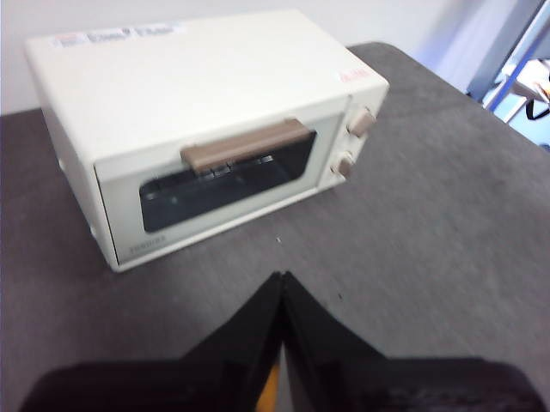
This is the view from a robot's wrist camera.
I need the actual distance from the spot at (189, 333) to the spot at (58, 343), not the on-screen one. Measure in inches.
About 5.3 inches.
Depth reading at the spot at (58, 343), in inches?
About 16.3 inches from the camera.
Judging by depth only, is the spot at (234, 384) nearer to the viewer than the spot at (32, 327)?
Yes
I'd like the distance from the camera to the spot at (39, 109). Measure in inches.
25.4 inches from the camera.
